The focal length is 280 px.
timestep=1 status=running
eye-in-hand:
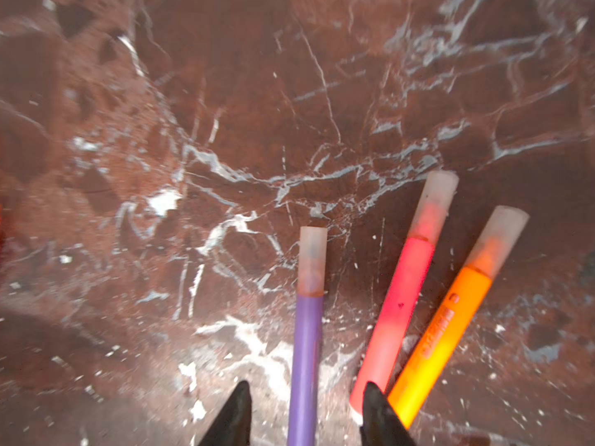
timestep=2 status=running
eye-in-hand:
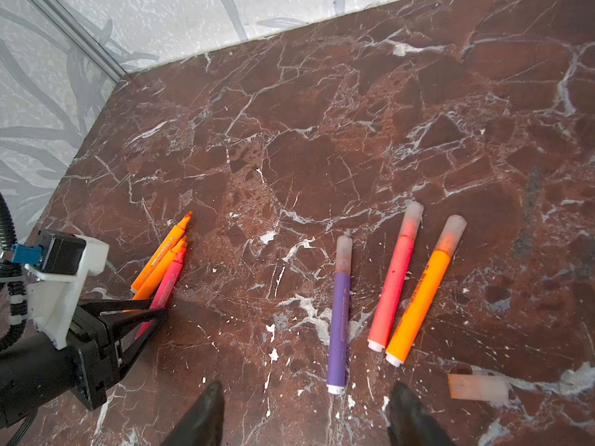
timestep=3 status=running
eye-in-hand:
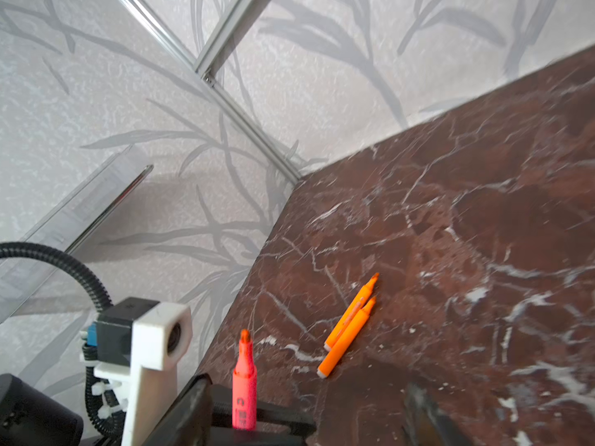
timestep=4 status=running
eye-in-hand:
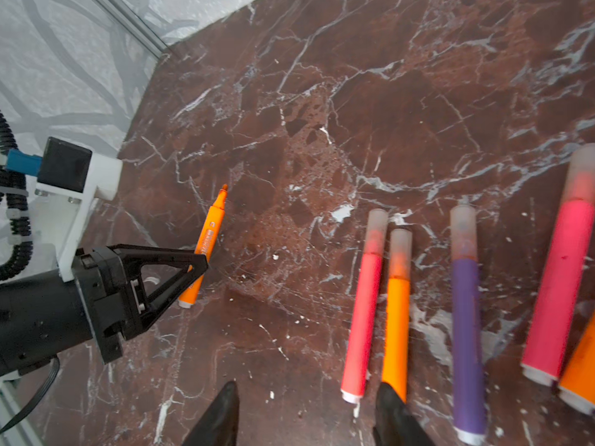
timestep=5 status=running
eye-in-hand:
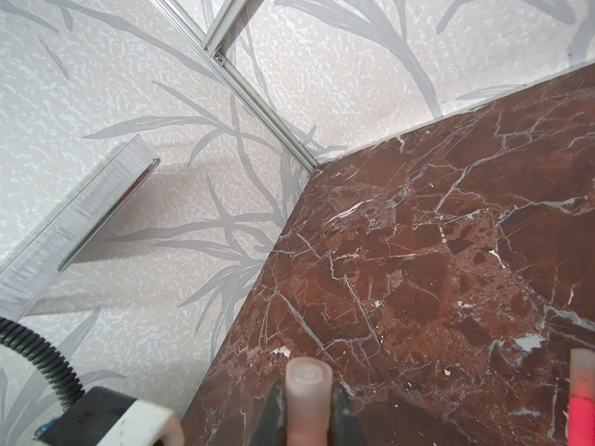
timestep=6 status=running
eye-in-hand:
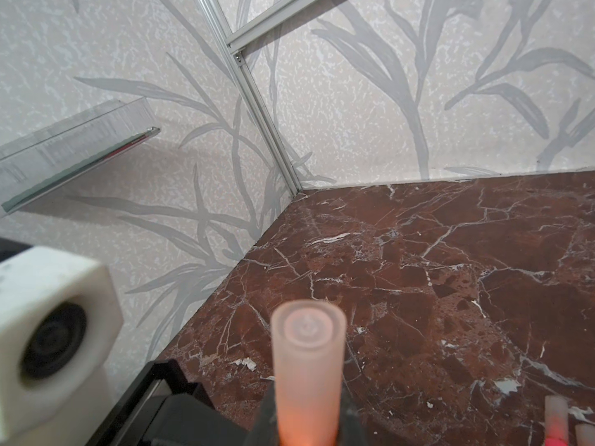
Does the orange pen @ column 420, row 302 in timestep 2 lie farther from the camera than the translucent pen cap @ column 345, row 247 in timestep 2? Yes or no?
No
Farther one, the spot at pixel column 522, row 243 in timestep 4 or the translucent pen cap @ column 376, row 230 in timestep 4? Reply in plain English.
The farther one is the translucent pen cap @ column 376, row 230 in timestep 4.
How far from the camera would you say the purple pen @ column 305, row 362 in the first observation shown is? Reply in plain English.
150 mm or so.
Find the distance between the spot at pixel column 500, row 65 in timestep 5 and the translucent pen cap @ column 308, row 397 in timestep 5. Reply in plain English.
Approximately 574 mm.
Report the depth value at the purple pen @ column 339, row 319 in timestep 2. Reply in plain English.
Roughly 247 mm from the viewpoint.
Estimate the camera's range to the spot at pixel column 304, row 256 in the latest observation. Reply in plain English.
That's 588 mm.
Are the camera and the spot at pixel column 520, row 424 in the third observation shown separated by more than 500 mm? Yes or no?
No
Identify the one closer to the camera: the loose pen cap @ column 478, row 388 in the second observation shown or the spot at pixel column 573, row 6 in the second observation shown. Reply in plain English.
Closer: the loose pen cap @ column 478, row 388 in the second observation shown
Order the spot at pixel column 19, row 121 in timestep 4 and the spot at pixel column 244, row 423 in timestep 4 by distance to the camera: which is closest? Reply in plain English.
Going with the spot at pixel column 244, row 423 in timestep 4.
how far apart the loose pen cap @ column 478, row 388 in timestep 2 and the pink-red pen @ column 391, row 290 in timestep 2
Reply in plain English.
Roughly 87 mm in a straight line.
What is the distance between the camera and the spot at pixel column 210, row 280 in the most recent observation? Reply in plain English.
It's 703 mm away.
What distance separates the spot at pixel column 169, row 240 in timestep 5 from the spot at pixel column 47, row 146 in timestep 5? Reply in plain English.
The distance is about 266 mm.
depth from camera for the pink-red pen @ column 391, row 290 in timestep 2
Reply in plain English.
Around 241 mm.
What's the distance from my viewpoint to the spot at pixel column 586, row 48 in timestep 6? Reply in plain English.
About 396 mm.
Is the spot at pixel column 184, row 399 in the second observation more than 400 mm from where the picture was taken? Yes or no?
No
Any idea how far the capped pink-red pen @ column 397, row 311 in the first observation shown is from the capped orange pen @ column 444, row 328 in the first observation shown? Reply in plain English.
Close to 25 mm.
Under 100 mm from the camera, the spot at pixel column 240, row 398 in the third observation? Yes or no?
No
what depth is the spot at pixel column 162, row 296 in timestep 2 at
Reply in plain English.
It's about 343 mm away.
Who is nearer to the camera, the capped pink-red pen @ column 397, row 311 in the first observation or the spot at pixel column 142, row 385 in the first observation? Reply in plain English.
The capped pink-red pen @ column 397, row 311 in the first observation is closer.
